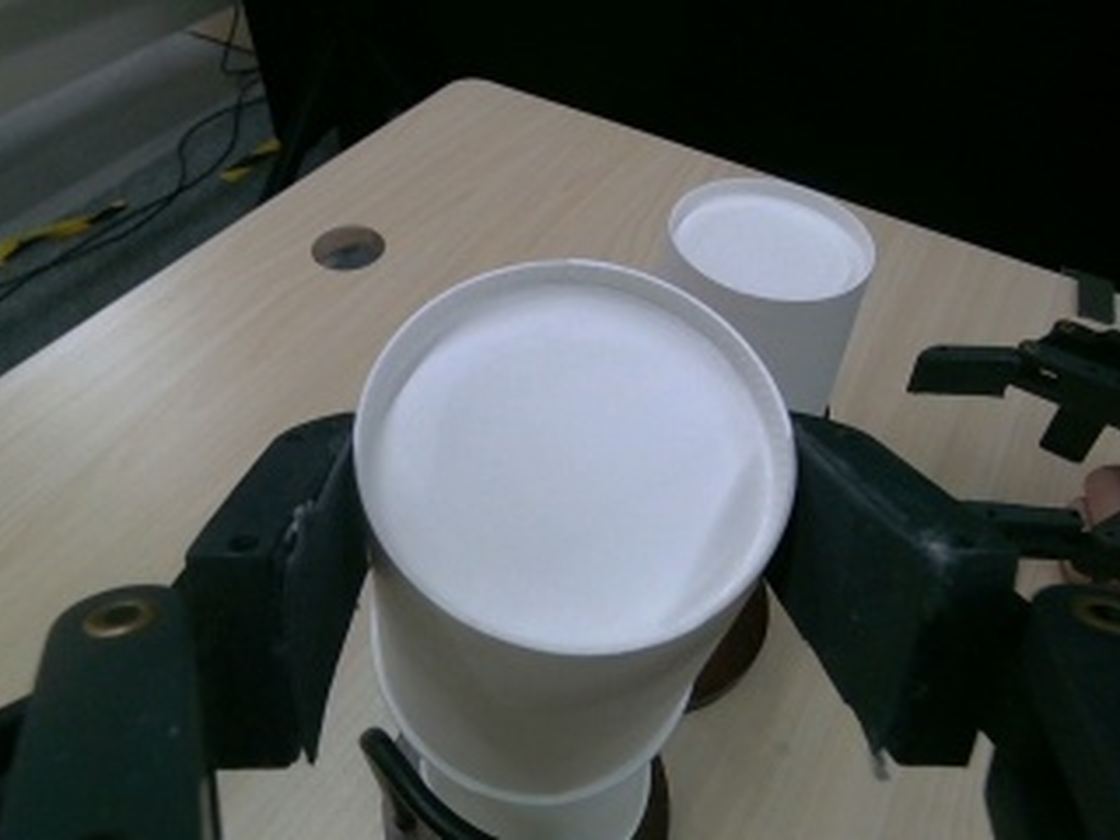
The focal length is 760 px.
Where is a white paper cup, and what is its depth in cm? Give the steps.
Pixel: (572, 428)
Edges: (354, 445), (723, 630)
Apparent size = sqrt((723 - 354)^2 + (630 - 445)^2) = 413 px
True size: about 4.6 cm
Distance from the camera = focal length * true size / apparent size = 760 * 4.6 / 413 = 8.5 cm
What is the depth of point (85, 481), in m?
0.39
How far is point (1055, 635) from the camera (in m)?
0.06
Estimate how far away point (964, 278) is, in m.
0.49
